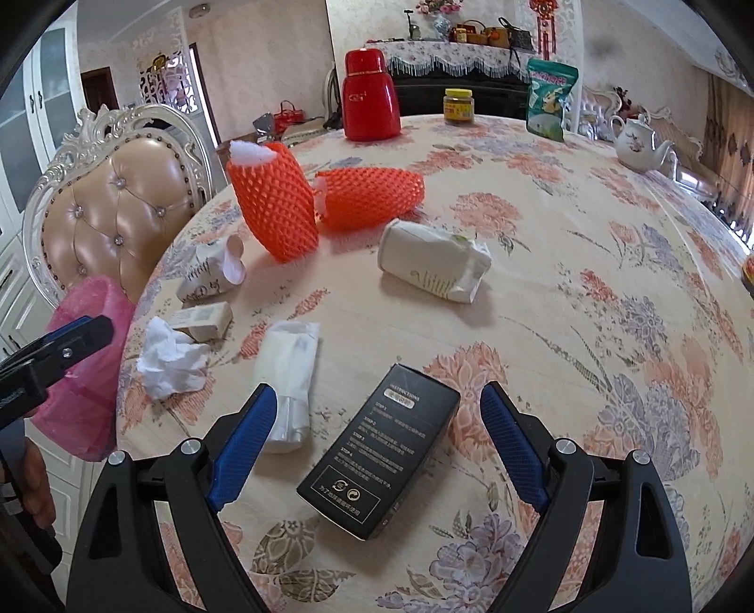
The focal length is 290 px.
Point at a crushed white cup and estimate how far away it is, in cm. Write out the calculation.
Position in the image: (434, 264)
Edges: (423, 290), (443, 229)
Apparent size = √((443 − 423)² + (290 − 229)²) = 64 px
Actual size ≈ 5.2 cm
Depth = focal length × actual size ÷ apparent size = 290 × 5.2 ÷ 64 = 23.6 cm
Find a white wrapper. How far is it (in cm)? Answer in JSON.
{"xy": [288, 377], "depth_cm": 16.7}
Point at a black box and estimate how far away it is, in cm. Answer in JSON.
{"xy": [382, 453], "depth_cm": 11.9}
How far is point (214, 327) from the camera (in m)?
0.22
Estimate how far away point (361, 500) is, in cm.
10.4
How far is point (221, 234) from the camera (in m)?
0.36
